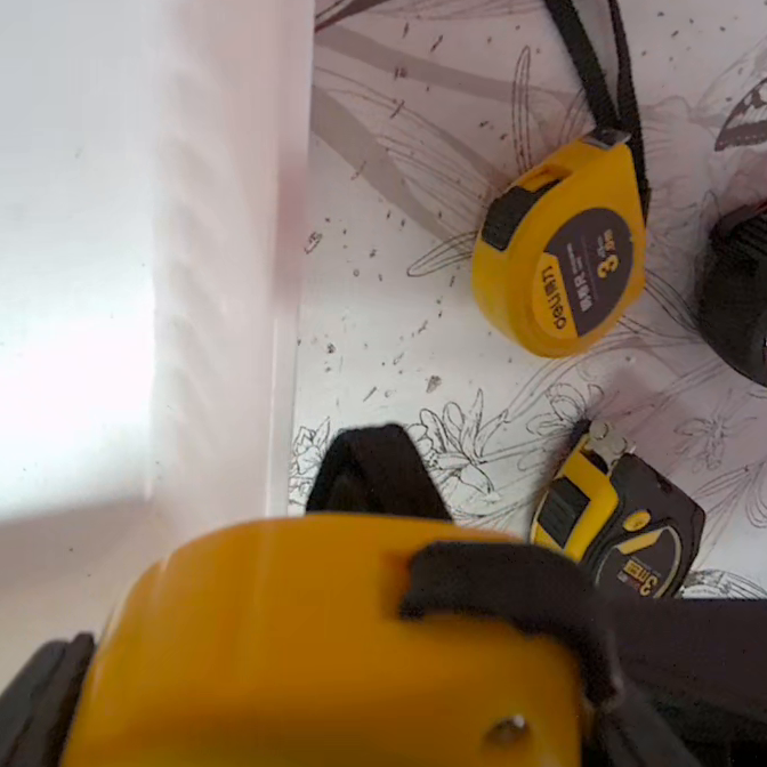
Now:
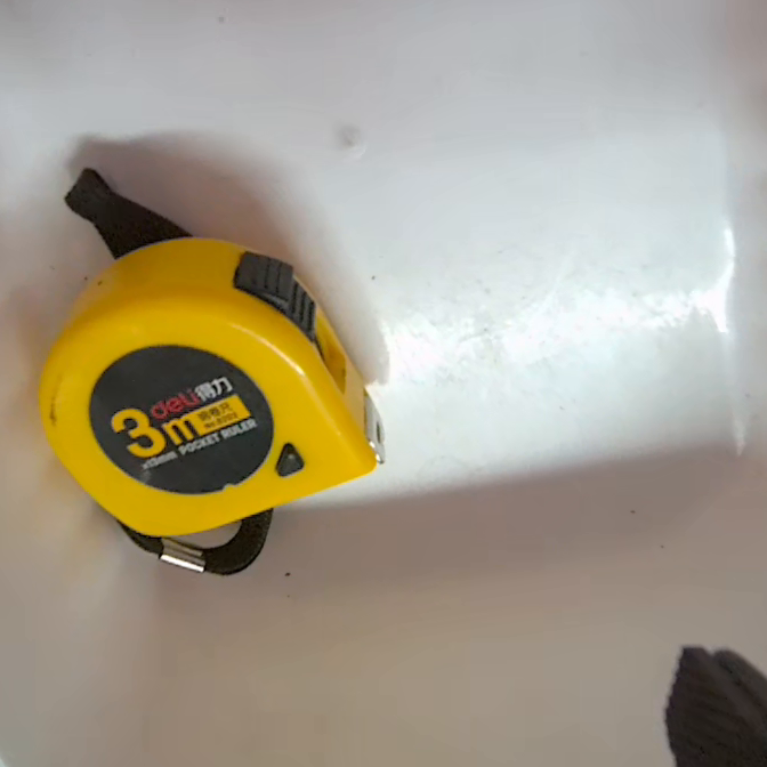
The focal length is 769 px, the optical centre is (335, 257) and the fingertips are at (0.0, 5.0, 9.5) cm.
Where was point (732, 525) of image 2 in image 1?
[135, 556]
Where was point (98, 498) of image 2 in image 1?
out of view
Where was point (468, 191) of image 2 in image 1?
out of view
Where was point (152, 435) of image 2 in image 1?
out of view
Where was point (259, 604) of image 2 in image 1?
out of view
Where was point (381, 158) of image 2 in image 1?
out of view
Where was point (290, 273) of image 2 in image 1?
out of view
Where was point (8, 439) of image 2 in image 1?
out of view
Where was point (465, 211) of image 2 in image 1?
out of view
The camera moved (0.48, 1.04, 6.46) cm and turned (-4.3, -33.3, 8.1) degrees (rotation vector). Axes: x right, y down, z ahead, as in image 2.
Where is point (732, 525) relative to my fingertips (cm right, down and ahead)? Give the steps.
Same point in image 1: (135, 556)
Lens distortion: small
With the camera's turn undone = (135, 556) rotated by (4.3, 33.3, -8.1) degrees = (636, 492)
Parallax in x = 636 − 732 = -96 px
Pixels from centre = 636 − 335 = 301 px
Depth = (focal length × move right − pixels from centre × move ahead) / parallax = (769 × 0.48 − 301 × 6.46) / (-96) = (369.12 − 1944.46) / (-96) = -1575.34 / (-96) = 16.4 cm
Right of the camera ≈ 8.5 cm
Down from the camera ≈ 5.4 cm
From the fingertips = (right, down, depth) − fingertips = (8.5, 5.4, 16.4) − (0.0, 5.0, 9.5) = (8.5, 0.4, 6.9) cm
Between the fingers? no
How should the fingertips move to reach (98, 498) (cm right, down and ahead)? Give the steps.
Same point in image 1: out of view, so can't triangulate
Depth by eye ≈ 15.5 cm
Right of the camera ≈ -4.8 cm
Down from the camera ≈ 4.5 cm
From the fingertips = (right, down, depth) − fingertips = (-4.8, 4.5, 15.5) − (0.0, 5.0, 9.5) = (-4.8, -0.5, 6.0) cm
Between the fingers? no
